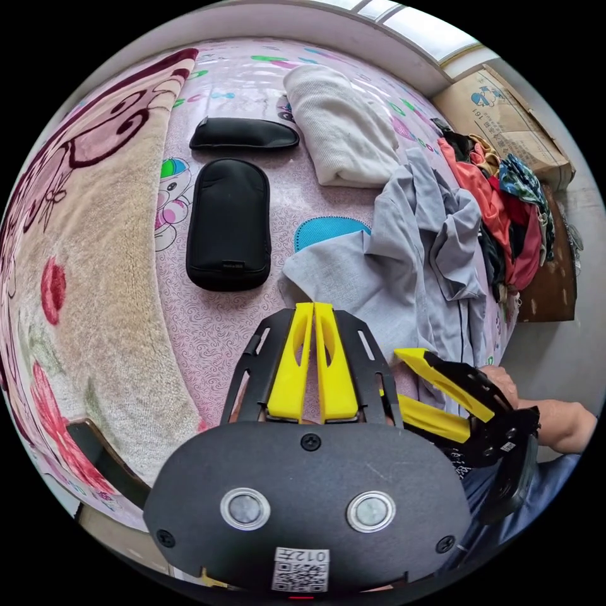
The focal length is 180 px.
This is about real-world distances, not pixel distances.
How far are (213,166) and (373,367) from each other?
0.702 ft

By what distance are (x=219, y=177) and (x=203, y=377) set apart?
0.192 m

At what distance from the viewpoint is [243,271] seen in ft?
0.465

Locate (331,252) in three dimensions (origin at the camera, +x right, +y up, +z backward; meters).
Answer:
(0.027, 0.056, -0.173)

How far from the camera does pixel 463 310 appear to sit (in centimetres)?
26.2

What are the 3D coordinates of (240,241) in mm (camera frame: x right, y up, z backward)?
(-55, 57, -139)

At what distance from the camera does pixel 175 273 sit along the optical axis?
0.140 m

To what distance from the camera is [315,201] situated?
0.621 feet

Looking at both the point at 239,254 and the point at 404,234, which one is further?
the point at 404,234

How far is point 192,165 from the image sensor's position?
5.56 inches

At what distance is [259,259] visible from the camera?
0.486 feet

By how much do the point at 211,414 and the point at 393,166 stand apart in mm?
404

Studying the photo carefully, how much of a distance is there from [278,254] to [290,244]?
0.017 metres

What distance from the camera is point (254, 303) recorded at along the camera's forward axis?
0.542 ft

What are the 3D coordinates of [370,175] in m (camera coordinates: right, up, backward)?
(0.086, 0.175, -0.185)

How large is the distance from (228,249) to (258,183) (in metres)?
0.081

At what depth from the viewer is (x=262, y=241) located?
151mm

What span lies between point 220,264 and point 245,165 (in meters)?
0.116

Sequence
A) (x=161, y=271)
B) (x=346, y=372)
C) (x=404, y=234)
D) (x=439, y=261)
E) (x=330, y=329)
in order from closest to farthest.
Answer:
(x=346, y=372)
(x=330, y=329)
(x=161, y=271)
(x=404, y=234)
(x=439, y=261)

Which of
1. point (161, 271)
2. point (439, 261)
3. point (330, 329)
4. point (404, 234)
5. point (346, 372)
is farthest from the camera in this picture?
point (439, 261)

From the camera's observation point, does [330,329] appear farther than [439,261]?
No

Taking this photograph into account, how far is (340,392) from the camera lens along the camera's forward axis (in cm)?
6.8

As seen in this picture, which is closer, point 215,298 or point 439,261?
point 215,298
